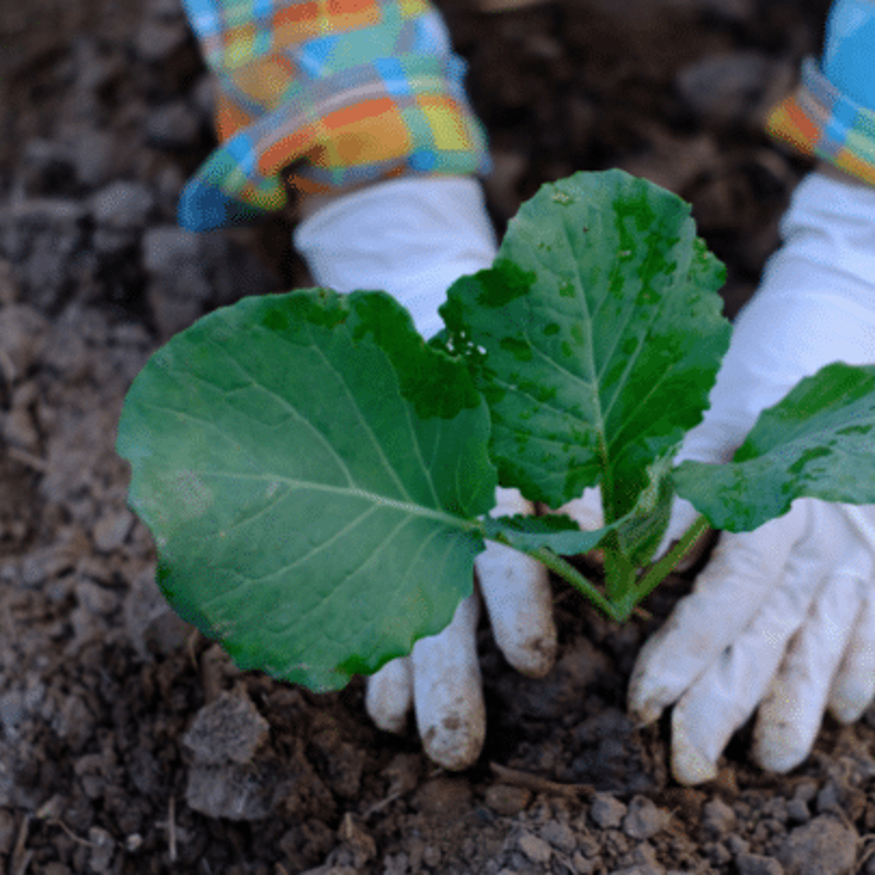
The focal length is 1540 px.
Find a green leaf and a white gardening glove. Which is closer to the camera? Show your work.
Green leaf: pixel (312, 480), depth ≈ 46.4 cm
White gardening glove: pixel (819, 552), depth ≈ 57.8 cm
Compare the depths: 46.4 < 57.8
Closer to the camera: green leaf
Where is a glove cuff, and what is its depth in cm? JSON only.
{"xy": [400, 240], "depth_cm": 62.8}
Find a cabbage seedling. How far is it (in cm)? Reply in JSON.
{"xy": [519, 398], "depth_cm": 49.5}
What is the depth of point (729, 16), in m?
0.78
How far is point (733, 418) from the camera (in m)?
0.59
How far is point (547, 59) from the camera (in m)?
0.76
